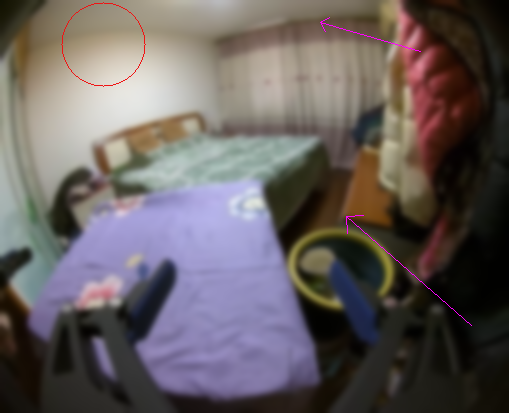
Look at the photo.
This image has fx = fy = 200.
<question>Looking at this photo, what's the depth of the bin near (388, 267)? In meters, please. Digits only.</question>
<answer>0.33</answer>
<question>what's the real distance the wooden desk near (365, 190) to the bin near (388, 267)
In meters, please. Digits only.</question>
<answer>0.69</answer>
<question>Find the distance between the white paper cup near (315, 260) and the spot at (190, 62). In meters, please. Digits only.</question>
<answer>3.63</answer>
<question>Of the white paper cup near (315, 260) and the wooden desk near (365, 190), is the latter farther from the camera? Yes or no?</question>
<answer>yes</answer>
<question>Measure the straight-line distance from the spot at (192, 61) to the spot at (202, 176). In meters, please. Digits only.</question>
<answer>2.78</answer>
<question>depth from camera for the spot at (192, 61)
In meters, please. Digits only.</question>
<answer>2.60</answer>
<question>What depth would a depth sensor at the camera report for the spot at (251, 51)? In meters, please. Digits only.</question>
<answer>2.62</answer>
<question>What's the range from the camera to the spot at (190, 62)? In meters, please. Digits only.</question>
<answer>2.56</answer>
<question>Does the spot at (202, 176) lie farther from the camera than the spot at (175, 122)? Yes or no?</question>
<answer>no</answer>
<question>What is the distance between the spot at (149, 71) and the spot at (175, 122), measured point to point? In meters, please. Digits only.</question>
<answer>0.97</answer>
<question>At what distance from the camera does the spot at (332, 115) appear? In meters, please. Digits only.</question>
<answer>2.55</answer>
